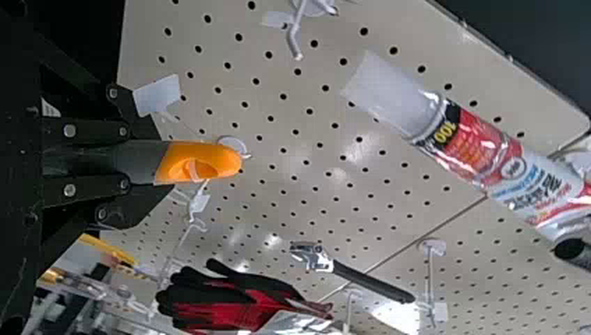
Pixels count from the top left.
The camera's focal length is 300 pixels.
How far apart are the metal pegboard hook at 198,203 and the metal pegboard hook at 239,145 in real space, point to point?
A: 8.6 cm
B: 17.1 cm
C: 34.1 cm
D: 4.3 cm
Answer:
A
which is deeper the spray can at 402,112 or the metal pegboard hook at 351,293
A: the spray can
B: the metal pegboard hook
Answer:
B
